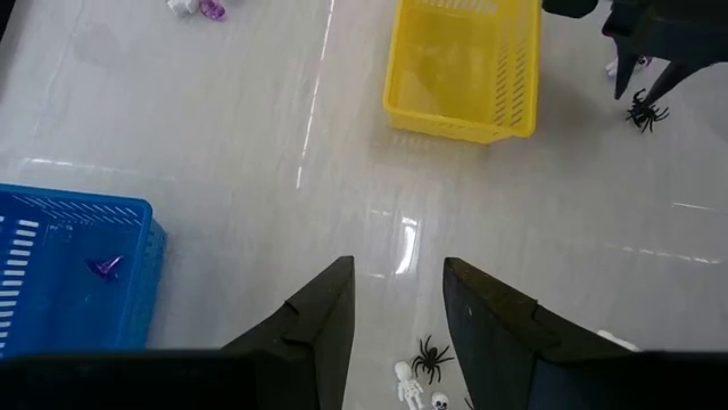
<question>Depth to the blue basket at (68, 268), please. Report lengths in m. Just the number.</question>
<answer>0.271</answer>
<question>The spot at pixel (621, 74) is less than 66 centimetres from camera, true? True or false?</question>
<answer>true</answer>
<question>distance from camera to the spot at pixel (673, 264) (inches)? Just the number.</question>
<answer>12.6</answer>
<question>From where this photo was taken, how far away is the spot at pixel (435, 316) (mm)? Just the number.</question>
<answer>292</answer>
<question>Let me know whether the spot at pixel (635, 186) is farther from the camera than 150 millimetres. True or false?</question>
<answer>true</answer>
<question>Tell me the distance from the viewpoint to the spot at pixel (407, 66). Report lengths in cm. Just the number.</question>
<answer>32.8</answer>
